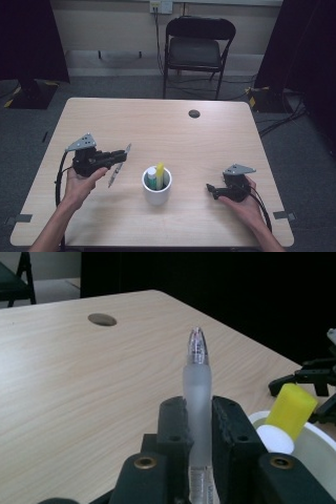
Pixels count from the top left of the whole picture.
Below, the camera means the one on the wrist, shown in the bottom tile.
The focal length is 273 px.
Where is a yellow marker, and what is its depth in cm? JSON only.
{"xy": [290, 410], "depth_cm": 17.8}
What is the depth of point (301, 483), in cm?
6.3
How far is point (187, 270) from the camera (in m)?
1.101
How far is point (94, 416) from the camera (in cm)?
29.5
